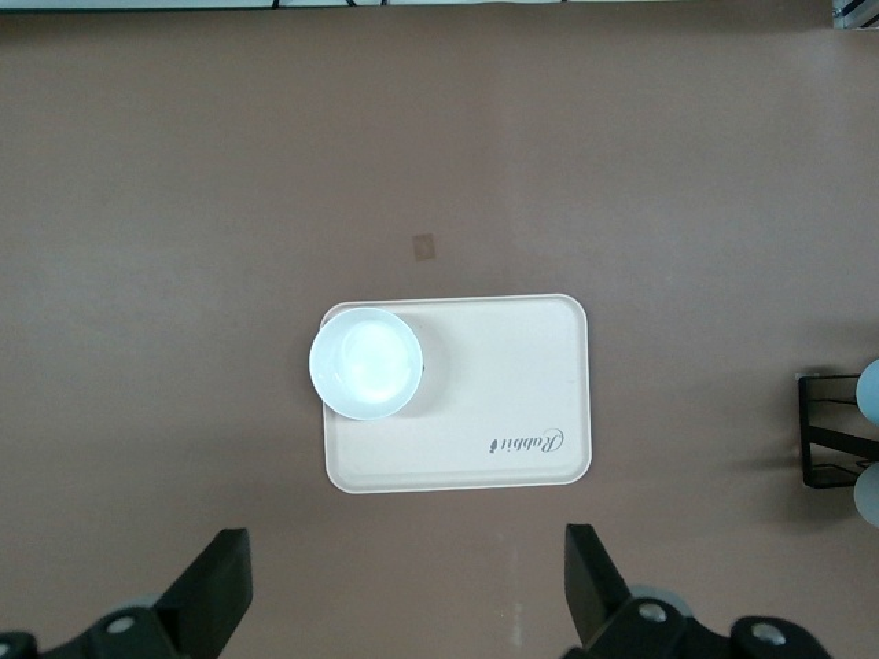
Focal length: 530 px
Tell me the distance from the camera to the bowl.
59.7 cm
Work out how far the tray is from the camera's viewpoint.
61.5 cm
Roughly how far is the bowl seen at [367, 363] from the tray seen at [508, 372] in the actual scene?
16.2 cm
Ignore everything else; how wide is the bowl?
12.2 cm
